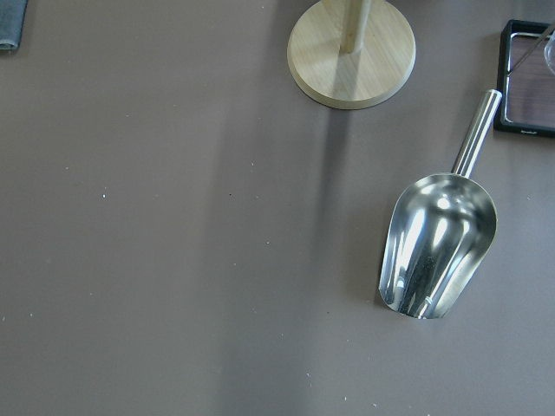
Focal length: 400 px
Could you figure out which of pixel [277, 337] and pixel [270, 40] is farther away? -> That would be pixel [270, 40].
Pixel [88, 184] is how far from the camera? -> Looks like 47.4 cm.
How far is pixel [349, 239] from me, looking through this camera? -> Roughly 43.3 cm from the viewpoint.
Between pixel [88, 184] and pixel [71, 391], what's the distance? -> Close to 22.8 cm.
